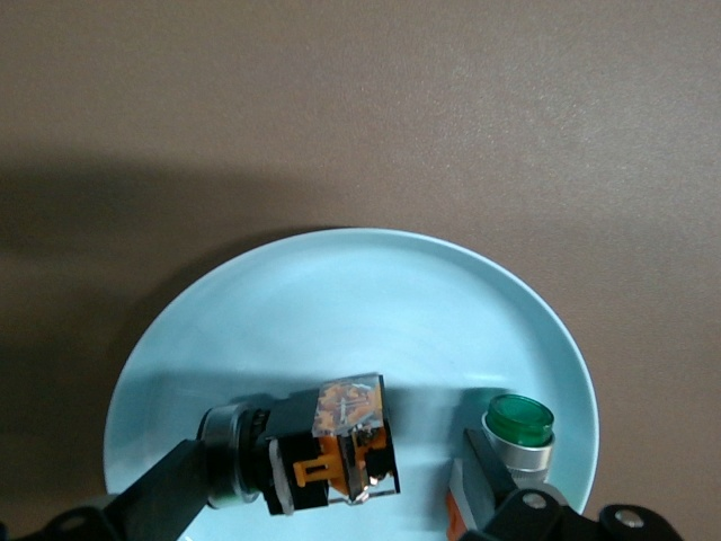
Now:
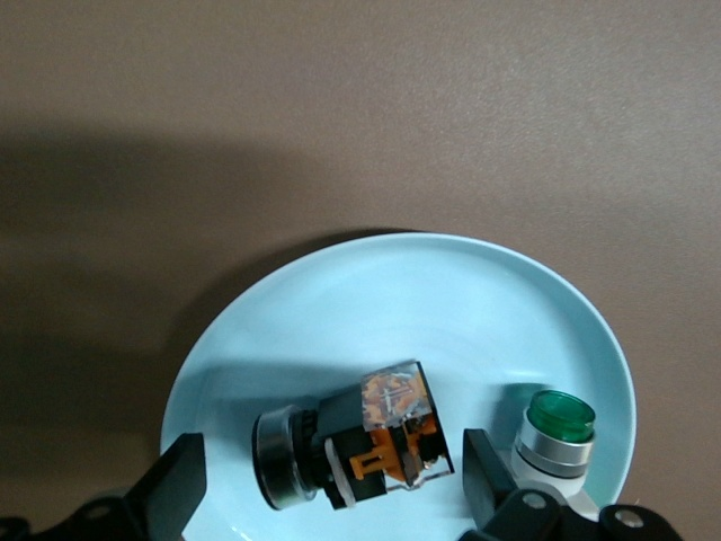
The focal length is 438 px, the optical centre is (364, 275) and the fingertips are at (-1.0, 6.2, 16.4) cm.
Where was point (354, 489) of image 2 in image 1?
[294, 497]
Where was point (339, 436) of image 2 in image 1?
[285, 439]
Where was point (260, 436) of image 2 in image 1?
[207, 430]
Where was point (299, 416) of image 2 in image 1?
[250, 414]
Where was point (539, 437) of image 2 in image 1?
[496, 442]
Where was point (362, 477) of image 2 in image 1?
[304, 485]
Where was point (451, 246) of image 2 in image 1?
[416, 246]
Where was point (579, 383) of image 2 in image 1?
[539, 387]
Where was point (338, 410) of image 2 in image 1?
[291, 413]
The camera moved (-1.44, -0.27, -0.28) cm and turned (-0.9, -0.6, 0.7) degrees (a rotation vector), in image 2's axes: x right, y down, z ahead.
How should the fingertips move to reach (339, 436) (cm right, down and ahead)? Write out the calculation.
In image 1: (285, 439)
Lens distortion: small
Corrected for the turn = (285, 439) rotated by (0.9, 0.6, -0.7) degrees = (292, 432)
Disparity in x = 292 - 339 = -47 px
Pixels from centre = 292 - 364 = -72 px
Depth = (focal length * move right - pixels from centre * move ahead) / disparity = (438 * (-1.44) - (-72) * (-0.28)) / (-47) = (-630.72 - 20.16) / (-47) = -650.88 / (-47) = 13.8 cm
Right of the camera = (x - centre x) * depth / focal length = (339 - 364) * 13.8 / 438 = -0.8 cm
Down from the camera = (y - centre y) * depth / focal length = (436 - 275) * 13.8 / 438 = 5.1 cm
Offset = (right, down, depth) - fingertips = (-0.8, 5.1, 13.8) - (-1.0, 6.2, 16.4) = (0.2, -1.1, -2.6) cm
If I closed now, would that point be between the fingertips? maybe
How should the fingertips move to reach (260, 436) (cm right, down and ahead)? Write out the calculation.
In image 1: (207, 430)
Lens distortion: small
Corrected for the turn = (207, 430) rotated by (0.9, 0.6, -0.7) degrees = (215, 424)
Disparity in x = 215 - 260 = -45 px
Pixels from centre = 215 - 364 = -149 px
Depth = (focal length * move right - pixels from centre * move ahead) / disparity = (438 * (-1.44) - (-149) * (-0.28)) / (-45) = (-630.72 - 41.72) / (-45) = -672.44 / (-45) = 14.9 cm
Right of the camera = (x - centre x) * depth / focal length = (260 - 364) * 14.9 / 438 = -3.5 cm
Down from the camera = (y - centre y) * depth / focal length = (436 - 275) * 14.9 / 438 = 5.5 cm
Offset = (right, down, depth) - fingertips = (-3.5, 5.5, 14.9) - (-1.0, 6.2, 16.4) = (-2.5, -0.7, -1.5) cm
If I closed now, would that point be between the fingertips? maybe
